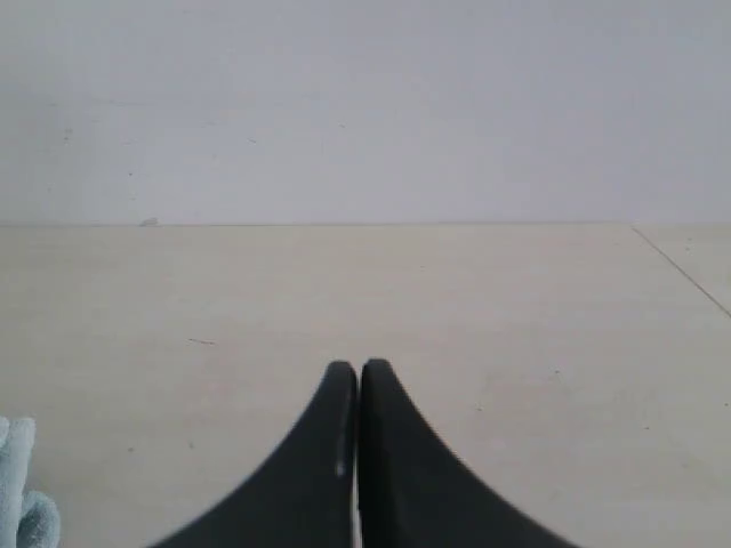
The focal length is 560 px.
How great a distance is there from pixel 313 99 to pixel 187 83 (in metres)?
0.135

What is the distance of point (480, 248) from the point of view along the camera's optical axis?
0.643 meters

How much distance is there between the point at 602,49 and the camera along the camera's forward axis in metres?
0.601

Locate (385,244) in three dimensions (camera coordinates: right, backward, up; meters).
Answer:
(0.025, -0.649, 0.005)

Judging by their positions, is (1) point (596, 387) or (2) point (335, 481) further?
(1) point (596, 387)

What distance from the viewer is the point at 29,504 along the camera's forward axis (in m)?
0.331

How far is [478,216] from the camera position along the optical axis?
2.294ft

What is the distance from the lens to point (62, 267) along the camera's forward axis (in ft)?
1.948

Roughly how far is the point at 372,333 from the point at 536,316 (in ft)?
0.507

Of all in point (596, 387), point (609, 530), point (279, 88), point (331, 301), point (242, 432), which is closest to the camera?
point (609, 530)

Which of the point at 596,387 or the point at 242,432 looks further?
the point at 596,387

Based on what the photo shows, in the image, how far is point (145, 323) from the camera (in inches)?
19.67

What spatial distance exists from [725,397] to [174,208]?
0.585 meters

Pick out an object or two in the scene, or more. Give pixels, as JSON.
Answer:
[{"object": "towel", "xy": [19, 496]}]

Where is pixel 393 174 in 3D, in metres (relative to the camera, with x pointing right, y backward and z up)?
(0.035, -0.667, 0.090)

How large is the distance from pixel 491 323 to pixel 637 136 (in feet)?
1.034

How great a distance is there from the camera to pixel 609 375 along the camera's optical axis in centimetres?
44.7

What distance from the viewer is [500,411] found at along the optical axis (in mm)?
409
